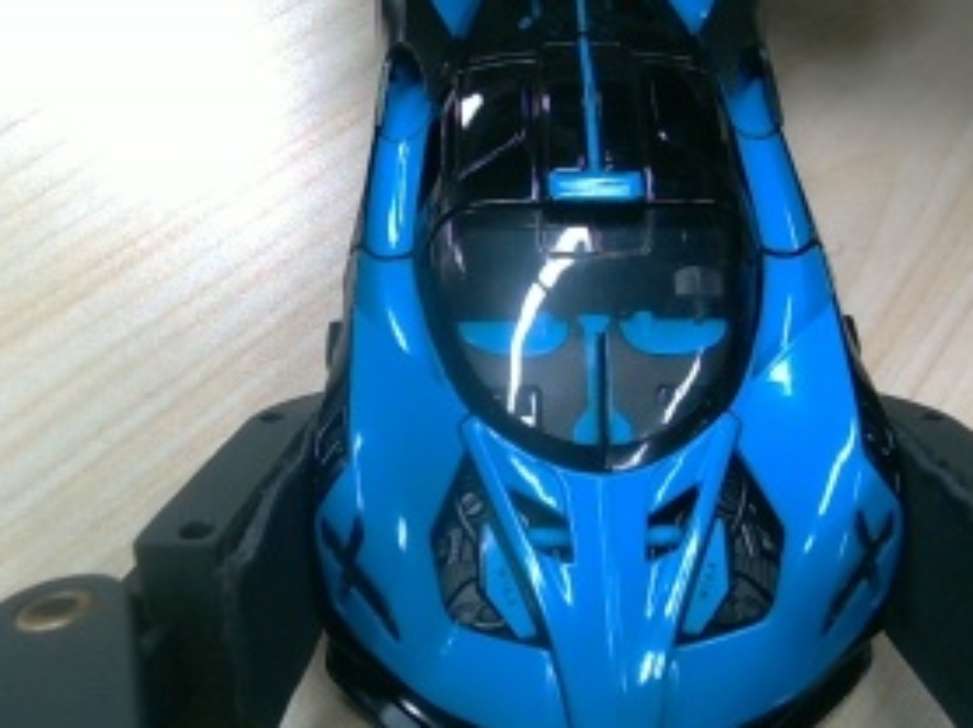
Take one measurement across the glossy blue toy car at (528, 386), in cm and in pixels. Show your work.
True size ≈ 5.9 cm
Edge pixels: (330, 386), (869, 386)
Size in pixels = 869 - 330 = 539 px
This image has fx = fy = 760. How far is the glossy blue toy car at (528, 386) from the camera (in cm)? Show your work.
Depth = focal length * true size / size in pixels = 760 * 5.9 / 539 = 8.3 cm
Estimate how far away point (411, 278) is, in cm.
9.0
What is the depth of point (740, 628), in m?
0.07
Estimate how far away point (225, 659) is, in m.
0.06
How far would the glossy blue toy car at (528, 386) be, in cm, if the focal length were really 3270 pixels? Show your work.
Depth = focal length * true size / size in pixels = 3270 * 5.9 / 539 = 35.8 cm
